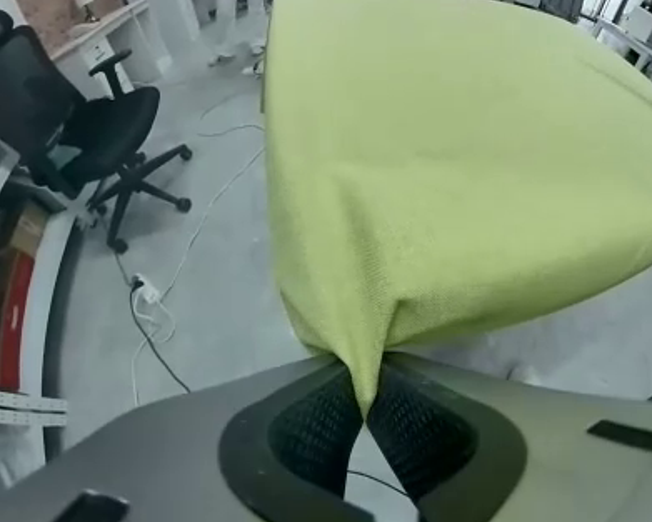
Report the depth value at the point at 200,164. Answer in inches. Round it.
~78 inches
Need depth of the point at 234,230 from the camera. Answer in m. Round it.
~1.69 metres
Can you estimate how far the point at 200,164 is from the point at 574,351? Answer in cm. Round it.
~300 centimetres
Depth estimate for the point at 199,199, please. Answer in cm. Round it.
~182 centimetres
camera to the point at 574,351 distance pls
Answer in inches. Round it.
~43 inches
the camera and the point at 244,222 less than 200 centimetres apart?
yes
